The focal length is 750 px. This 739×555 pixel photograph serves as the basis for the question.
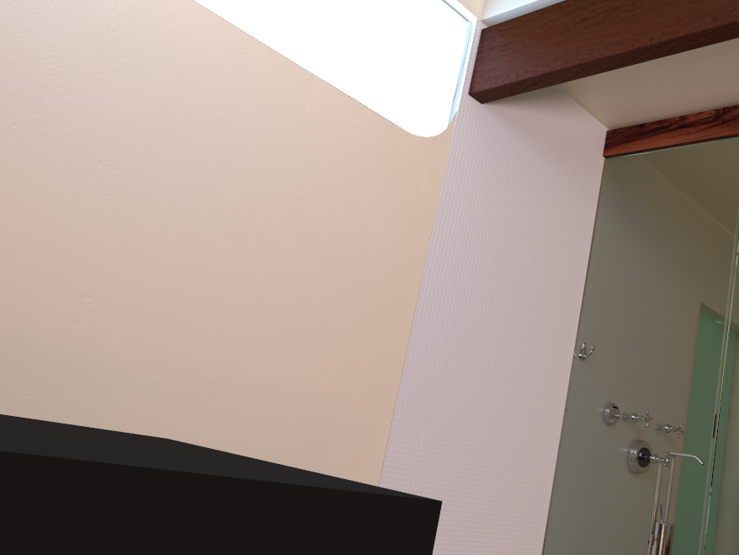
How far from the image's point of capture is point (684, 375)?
2963 millimetres

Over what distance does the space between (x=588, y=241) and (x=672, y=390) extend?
84cm

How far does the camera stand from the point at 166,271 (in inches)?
78.8

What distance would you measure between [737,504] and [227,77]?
2307 millimetres

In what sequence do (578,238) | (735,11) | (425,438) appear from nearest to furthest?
(735,11) → (425,438) → (578,238)

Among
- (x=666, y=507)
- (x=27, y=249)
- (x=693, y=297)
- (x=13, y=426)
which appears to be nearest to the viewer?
(x=13, y=426)

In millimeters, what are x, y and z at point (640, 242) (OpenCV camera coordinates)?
(1215, -158, 3314)

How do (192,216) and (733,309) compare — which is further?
(733,309)

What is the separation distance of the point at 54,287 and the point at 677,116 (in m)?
2.79

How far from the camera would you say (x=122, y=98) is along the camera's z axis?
1960 millimetres

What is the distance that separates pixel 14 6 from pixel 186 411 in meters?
1.07

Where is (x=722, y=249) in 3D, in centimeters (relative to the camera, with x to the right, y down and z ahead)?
(145, -11, 303)

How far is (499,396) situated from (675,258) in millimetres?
987

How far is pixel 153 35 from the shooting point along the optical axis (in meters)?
2.04

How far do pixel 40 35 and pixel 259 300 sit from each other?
2.85ft

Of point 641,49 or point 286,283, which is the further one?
point 641,49

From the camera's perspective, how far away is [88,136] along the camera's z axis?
1890mm

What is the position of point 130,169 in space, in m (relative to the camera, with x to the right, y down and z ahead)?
(-0.61, -0.28, 1.96)

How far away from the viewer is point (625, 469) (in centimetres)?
301

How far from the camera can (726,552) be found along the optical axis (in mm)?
2646

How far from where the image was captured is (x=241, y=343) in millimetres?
2151

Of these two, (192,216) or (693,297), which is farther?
(693,297)

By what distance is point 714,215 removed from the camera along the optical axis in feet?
10.2
